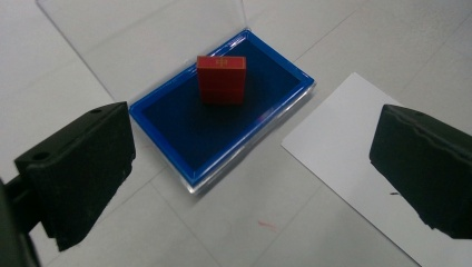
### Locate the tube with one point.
not in the image

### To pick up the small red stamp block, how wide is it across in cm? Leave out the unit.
3.3

